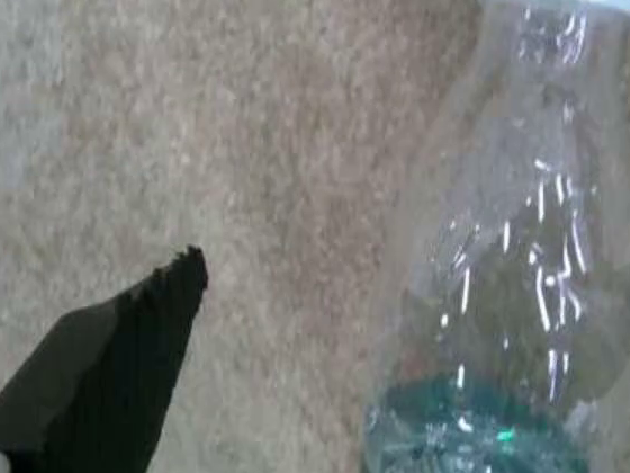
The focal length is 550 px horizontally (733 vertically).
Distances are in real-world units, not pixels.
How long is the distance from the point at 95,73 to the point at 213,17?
5.2cm

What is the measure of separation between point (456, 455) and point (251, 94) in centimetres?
10.6

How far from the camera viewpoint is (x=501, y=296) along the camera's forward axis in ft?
0.372

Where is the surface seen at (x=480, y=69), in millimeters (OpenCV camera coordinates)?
(37, -28, 119)

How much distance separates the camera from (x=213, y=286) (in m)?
0.201

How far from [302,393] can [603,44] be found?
131 millimetres

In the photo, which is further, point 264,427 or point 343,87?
point 264,427

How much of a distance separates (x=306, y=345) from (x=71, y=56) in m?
0.110

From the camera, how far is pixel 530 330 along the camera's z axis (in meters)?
0.112

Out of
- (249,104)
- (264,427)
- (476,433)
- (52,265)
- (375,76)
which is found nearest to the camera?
(476,433)

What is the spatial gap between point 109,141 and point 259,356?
0.255 ft

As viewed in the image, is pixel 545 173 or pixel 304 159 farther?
pixel 304 159

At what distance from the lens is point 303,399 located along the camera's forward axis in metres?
0.196

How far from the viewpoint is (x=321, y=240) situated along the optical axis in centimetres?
17.7

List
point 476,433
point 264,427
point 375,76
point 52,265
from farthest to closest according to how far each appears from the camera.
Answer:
1. point 52,265
2. point 264,427
3. point 375,76
4. point 476,433

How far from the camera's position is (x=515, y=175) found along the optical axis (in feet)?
0.376

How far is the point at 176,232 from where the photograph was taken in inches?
7.96

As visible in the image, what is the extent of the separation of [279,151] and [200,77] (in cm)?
3.1

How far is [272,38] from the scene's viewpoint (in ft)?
0.550

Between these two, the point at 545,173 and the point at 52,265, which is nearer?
the point at 545,173

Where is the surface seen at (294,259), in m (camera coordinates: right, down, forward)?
(-0.006, 0.006, 0.183)

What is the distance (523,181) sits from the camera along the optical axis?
0.374 feet

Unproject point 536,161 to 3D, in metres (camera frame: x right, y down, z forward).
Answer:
(0.048, -0.012, 0.113)
